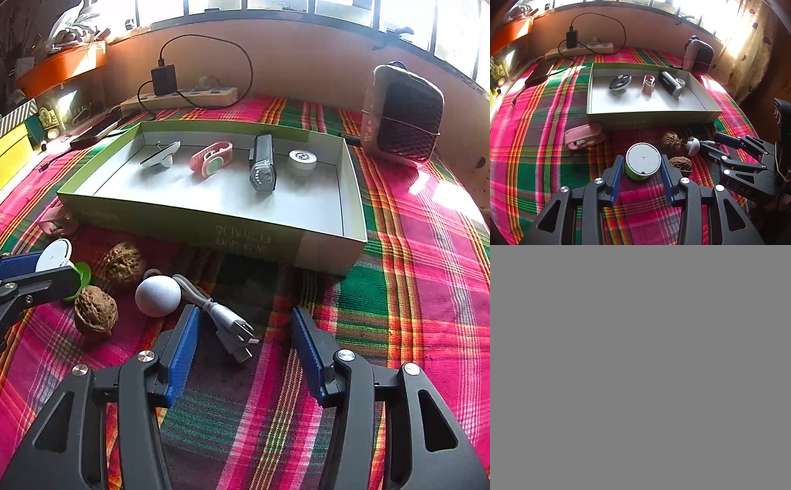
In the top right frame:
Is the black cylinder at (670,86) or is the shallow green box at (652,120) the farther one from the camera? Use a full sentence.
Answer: For the black cylinder at (670,86) versus the shallow green box at (652,120), the deeper object is the black cylinder.
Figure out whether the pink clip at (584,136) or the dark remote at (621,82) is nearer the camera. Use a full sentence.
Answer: Of the dark remote at (621,82) and the pink clip at (584,136), the camera is closer to the pink clip.
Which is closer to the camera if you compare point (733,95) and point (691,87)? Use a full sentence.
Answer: Between point (733,95) and point (691,87), the one that comes first in depth is point (691,87).
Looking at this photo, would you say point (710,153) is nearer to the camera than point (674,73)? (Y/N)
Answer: Y
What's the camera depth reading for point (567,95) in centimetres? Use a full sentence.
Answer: The camera's distance to point (567,95) comes out to 18 cm.
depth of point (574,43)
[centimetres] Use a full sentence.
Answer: Point (574,43) lies at roughly 29 cm from the camera.
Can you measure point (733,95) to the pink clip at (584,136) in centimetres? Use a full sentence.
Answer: A straight line from point (733,95) to the pink clip at (584,136) would be 92 cm long.
